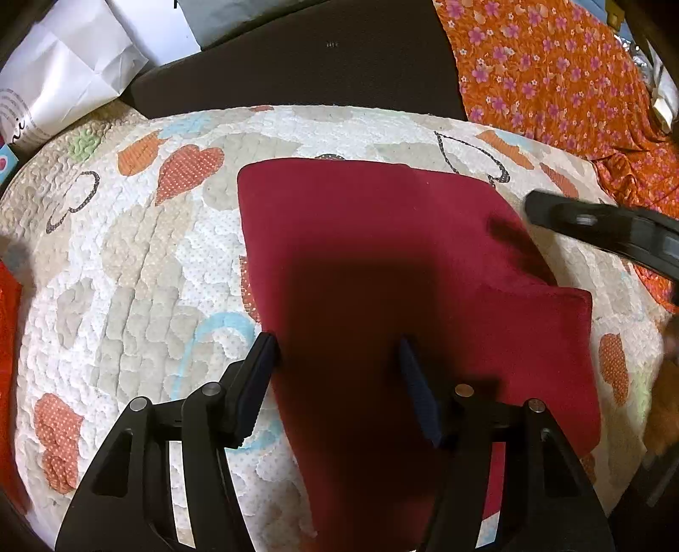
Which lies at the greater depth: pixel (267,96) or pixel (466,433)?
It would be pixel (267,96).
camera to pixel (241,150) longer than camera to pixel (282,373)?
yes
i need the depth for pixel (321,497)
Roughly 95 millimetres.
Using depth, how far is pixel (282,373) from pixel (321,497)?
It's about 69 millimetres.
